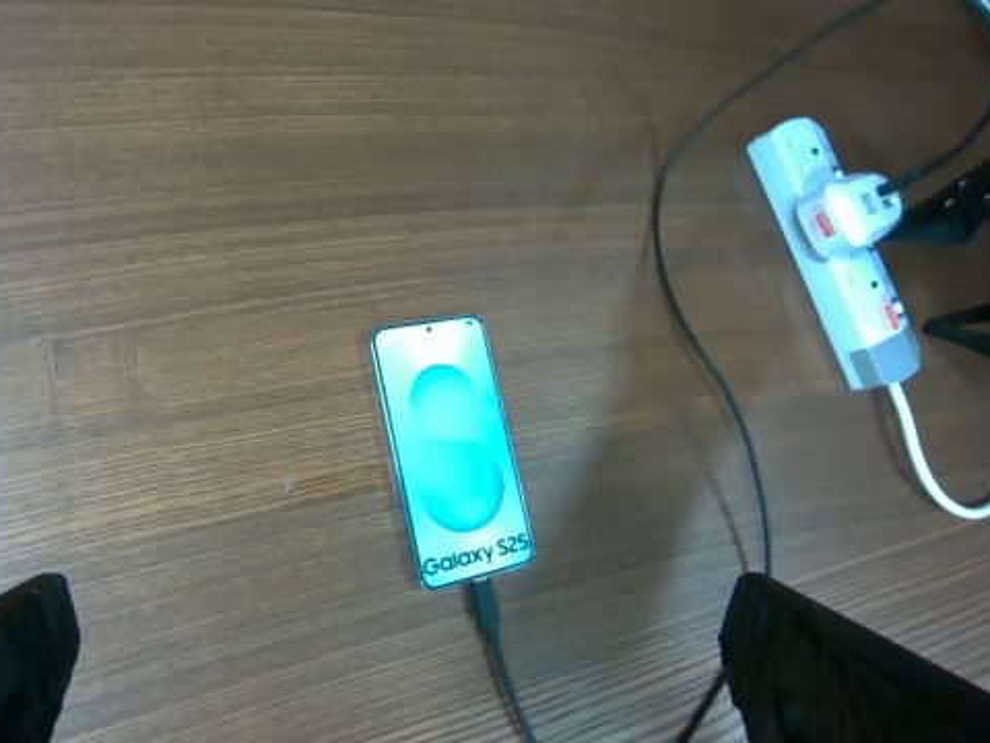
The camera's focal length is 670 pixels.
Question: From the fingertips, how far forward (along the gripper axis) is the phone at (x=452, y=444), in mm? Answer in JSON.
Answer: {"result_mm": 251}

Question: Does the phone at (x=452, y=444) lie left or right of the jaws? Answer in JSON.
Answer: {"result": "right"}

